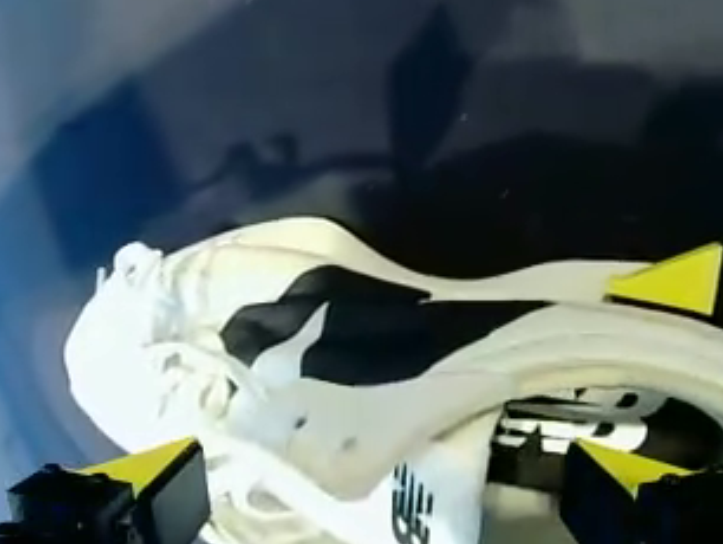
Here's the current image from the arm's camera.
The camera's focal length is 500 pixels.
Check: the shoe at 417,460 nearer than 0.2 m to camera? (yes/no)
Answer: yes
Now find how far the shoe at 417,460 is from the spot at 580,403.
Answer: 0.071 m
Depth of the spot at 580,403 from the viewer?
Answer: 0.145 m
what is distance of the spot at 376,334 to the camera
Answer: 0.131 m
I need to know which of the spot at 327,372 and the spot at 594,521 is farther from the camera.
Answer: the spot at 327,372
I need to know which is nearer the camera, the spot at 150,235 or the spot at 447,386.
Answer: the spot at 447,386
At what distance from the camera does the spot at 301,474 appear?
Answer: 0.104 m
